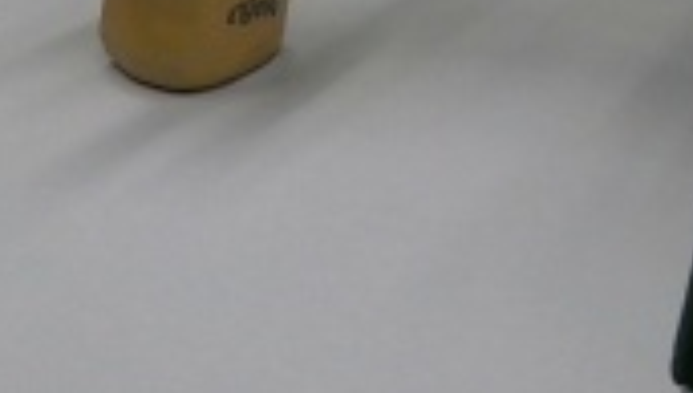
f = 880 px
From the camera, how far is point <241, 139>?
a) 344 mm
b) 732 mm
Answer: a)
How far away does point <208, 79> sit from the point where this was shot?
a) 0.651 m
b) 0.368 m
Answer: b)
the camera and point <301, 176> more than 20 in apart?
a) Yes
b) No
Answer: b)
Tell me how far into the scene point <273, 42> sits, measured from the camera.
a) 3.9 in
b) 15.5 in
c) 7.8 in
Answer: b)
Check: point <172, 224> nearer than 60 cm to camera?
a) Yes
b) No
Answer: a)
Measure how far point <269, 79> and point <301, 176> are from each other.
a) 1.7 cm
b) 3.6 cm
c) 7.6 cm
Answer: c)
